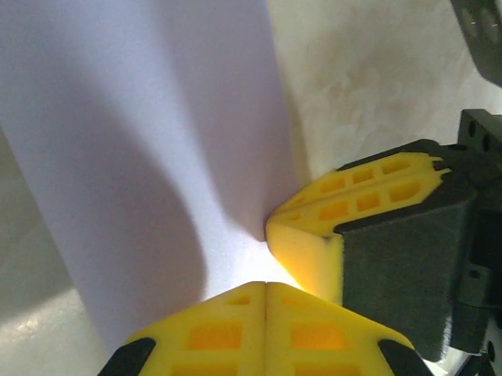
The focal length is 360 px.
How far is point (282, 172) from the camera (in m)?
0.140
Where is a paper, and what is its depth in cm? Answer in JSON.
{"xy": [127, 68], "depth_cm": 9.7}
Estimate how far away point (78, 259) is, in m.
0.098
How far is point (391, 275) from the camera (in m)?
0.105
